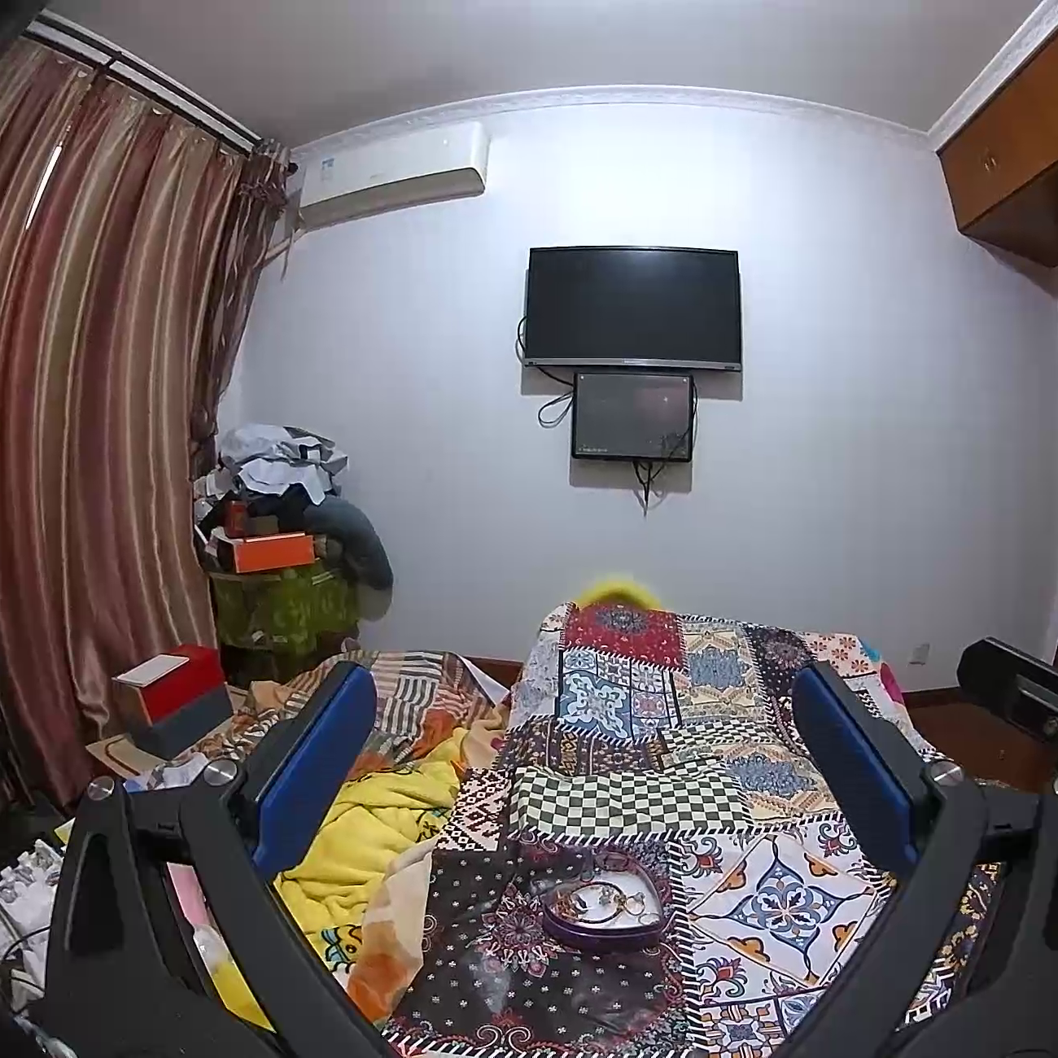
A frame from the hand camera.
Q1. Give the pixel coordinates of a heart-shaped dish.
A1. 606,904

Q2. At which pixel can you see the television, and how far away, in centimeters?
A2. 632,308, 155.9 centimetres

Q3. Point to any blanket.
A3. 370,823

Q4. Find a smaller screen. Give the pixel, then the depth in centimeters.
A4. 632,416, 159.2 centimetres

